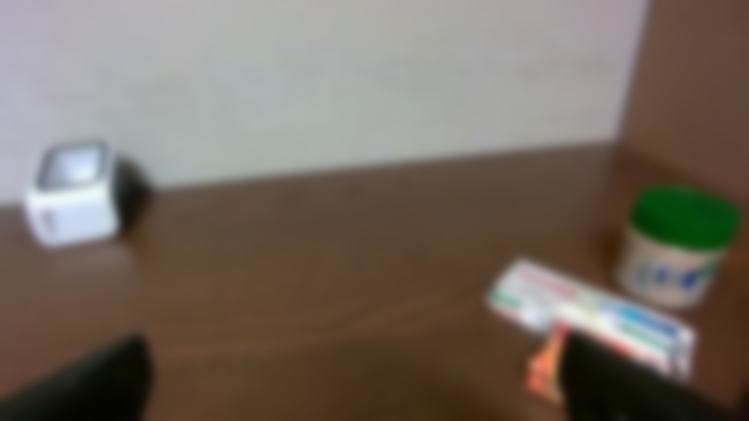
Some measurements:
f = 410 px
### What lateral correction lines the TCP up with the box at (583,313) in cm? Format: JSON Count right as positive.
{"right_cm": 18.0}

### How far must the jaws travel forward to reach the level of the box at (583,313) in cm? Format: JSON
{"result_cm": 18.2}

